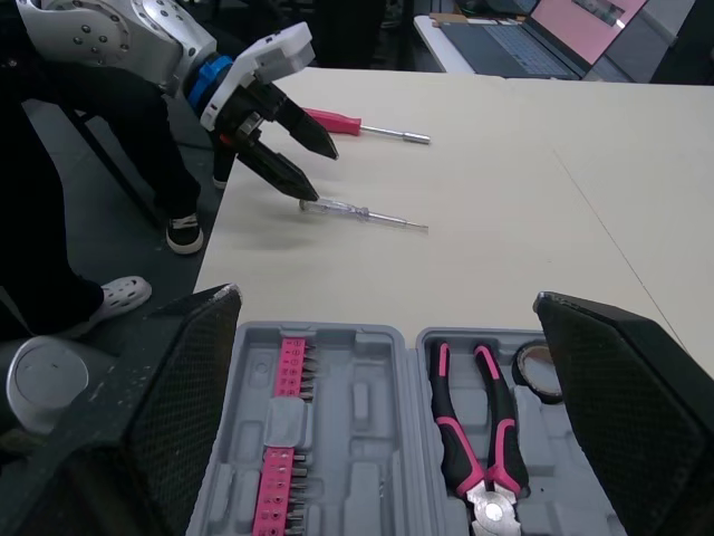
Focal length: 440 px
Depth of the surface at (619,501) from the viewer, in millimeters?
It's about 72 mm away.
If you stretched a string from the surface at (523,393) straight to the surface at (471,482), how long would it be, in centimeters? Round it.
approx 7 cm
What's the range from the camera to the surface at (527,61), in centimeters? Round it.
Roughly 95 cm.
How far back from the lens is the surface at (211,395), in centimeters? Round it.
It's roughly 8 cm from the lens.
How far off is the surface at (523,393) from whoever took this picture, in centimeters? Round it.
I'd estimate 28 cm.
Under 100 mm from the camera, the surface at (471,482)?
no
